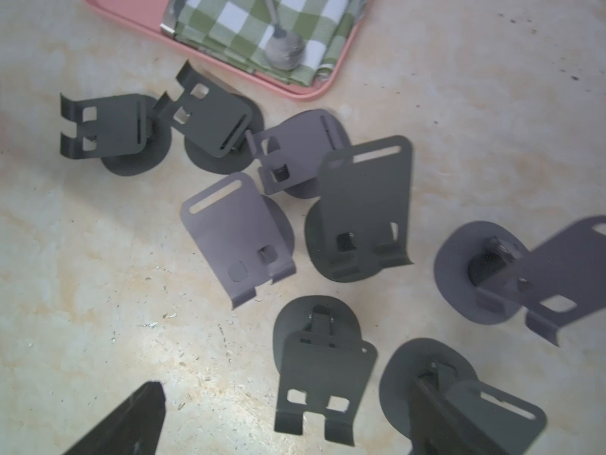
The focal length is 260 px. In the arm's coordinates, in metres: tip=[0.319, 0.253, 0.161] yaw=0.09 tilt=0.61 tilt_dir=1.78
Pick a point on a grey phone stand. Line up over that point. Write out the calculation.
Grey phone stand: pixel (325, 359)
Where the gripper would land: (296, 345)
Gap right in the picture ≈ 0.017 m
Gap up in the picture ≈ -0.008 m
Picture right, in the arm's axes = (cos(yaw), sin(yaw)) = (cos(0.09), sin(0.09)) = (0.996, 0.090)
Picture up, in the arm's axes = (-sin(yaw), cos(yaw)) = (-0.090, 0.996)
Move = gap right · picture right + gap up · picture up = 0.017 · (0.996, 0.090) + (-0.008) · (-0.090, 0.996) = (0.018, -0.006) m
Target = tip + move = (0.319, 0.253) + (0.018, -0.006) = (0.337, 0.247) m
Distance to move = √(0.018² + (-0.006)²) = 0.019 m
Lined up to begin with (within 0.02 m)? 0.019 < 0.02, so yes
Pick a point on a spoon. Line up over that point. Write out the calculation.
Spoon: pixel (285, 46)
Where the gripper would land: (296, 345)
Gap right in the picture ≈ -0.014 m
Gap up in the picture ≈ 0.246 m
Picture right, in the arm's axes = (cos(yaw), sin(yaw)) = (cos(0.09), sin(0.09)) = (0.996, 0.090)
Picture up, in the arm's axes = (-sin(yaw), cos(yaw)) = (-0.090, 0.996)
Move = gap right · picture right + gap up · picture up = -0.014 · (0.996, 0.090) + 0.246 · (-0.090, 0.996) = (-0.036, 0.244) m
Target = tip + move = (0.319, 0.253) + (-0.036, 0.244) = (0.283, 0.497) m
Distance to move = √((-0.036)² + 0.244²) = 0.247 m
Lined up to begin with (within 0.02 m)? 0.247 ≥ 0.02, so no
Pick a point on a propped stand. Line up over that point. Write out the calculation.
Propped stand: pixel (355, 226)
Where the gripper would land: (296, 345)
Gap right in the picture ≈ 0.041 m
Gap up in the picture ≈ 0.072 m
Picture right, in the arm's axes = (cos(yaw), sin(yaw)) = (cos(0.09), sin(0.09)) = (0.996, 0.090)
Picture up, in the arm's axes = (-sin(yaw), cos(yaw)) = (-0.090, 0.996)
Move = gap right · picture right + gap up · picture up = 0.041 · (0.996, 0.090) + 0.072 · (-0.090, 0.996) = (0.034, 0.075) m
Target = tip + move = (0.319, 0.253) + (0.034, 0.075) = (0.353, 0.328) m
Distance to move = √(0.034² + 0.075²) = 0.082 m
Lined up to begin with (within 0.02 m)? 0.082 ≥ 0.02, so no
